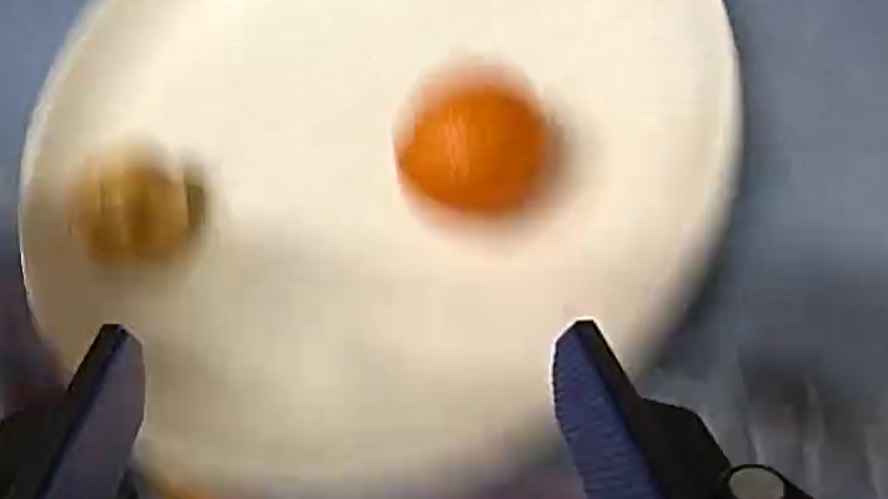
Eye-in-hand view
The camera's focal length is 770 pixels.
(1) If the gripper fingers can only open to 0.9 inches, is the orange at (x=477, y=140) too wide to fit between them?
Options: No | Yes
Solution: Yes
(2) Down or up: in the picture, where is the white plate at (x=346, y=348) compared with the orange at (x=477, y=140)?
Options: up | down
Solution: down
